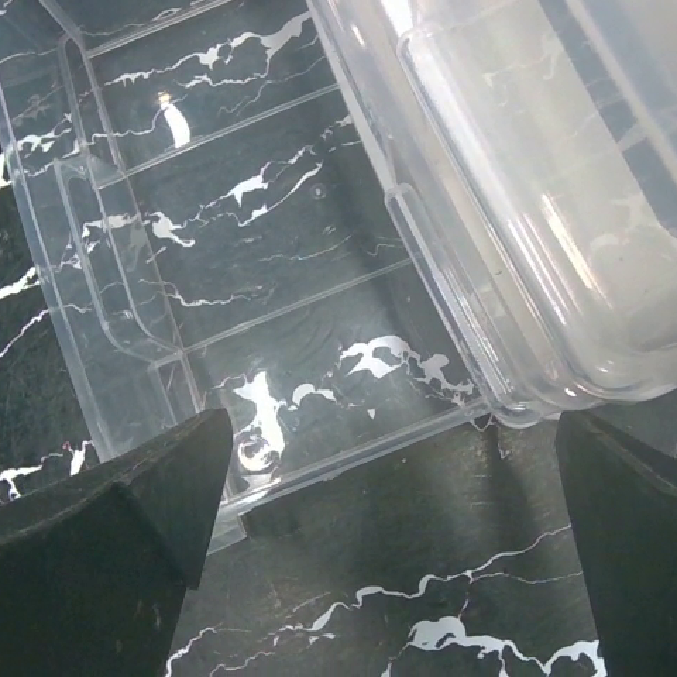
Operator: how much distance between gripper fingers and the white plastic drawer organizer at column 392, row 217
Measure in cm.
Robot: 12.3
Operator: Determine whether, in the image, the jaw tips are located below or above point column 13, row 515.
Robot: above
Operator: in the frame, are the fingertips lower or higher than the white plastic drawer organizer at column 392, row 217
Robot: lower
